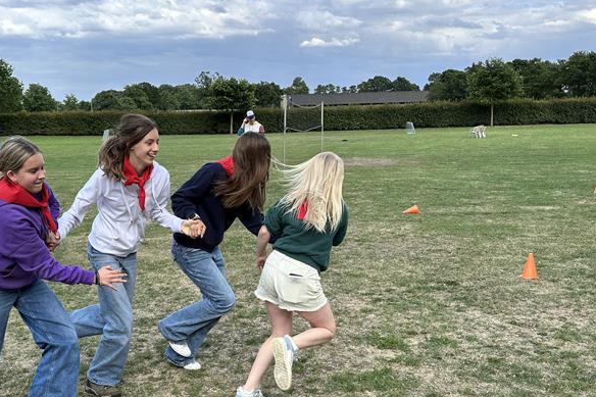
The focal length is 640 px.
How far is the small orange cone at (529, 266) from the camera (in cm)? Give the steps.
Opposite edges: (529, 252), (529, 280)
Real size ≈ 31.3 cm
Apparent size = 280 - 252 = 28 px
Depth = focal length * real size / apparent size = 640 * 31.3 / 28 = 715.4 cm
